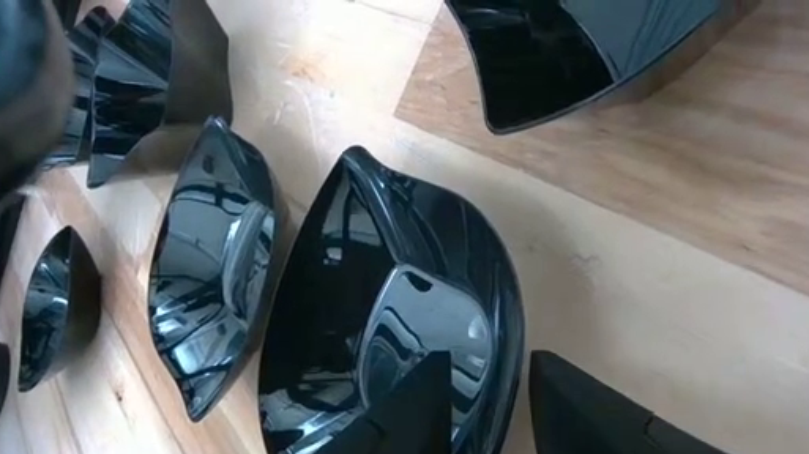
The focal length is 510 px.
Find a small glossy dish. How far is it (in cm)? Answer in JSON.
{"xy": [62, 290], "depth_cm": 31.2}
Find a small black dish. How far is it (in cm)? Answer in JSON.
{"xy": [634, 46], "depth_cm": 11.0}
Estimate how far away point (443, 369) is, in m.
0.096
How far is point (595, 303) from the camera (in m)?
0.115
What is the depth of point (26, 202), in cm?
49.6
